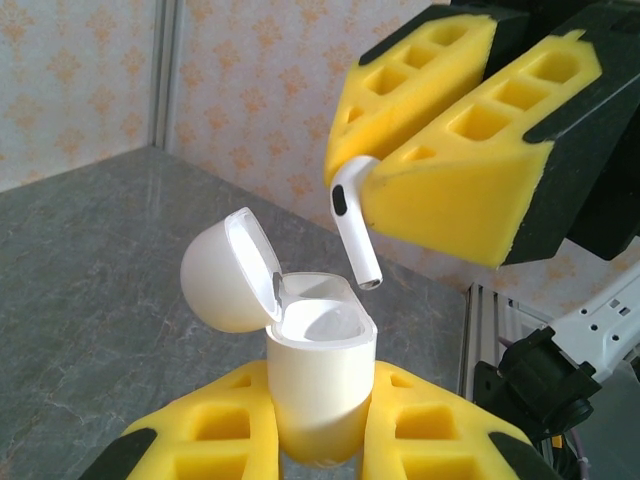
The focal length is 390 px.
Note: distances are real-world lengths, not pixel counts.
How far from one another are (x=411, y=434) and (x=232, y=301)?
0.130ft

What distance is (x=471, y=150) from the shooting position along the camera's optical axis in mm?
82

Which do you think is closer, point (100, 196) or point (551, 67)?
point (551, 67)

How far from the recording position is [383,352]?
0.54 metres

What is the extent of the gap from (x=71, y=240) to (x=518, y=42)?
1.898ft

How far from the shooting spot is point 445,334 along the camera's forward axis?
1.976 ft

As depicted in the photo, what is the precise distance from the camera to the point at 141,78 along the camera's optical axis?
0.76m

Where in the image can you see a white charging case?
(320,385)

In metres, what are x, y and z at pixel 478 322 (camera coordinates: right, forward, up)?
(0.271, 0.651, -0.136)

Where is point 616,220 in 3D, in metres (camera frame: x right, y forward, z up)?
(0.091, 0.118, 0.006)

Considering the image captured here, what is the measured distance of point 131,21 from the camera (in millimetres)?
684

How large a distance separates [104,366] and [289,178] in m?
0.50

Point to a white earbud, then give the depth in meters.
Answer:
(352, 226), 0.091 meters

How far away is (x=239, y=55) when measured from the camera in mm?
730

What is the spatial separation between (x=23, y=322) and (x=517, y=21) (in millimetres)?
502

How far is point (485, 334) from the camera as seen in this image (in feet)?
2.07

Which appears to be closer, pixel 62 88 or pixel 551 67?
pixel 551 67

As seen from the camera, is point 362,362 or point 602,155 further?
point 602,155

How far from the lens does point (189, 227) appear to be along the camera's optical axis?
2.084 ft
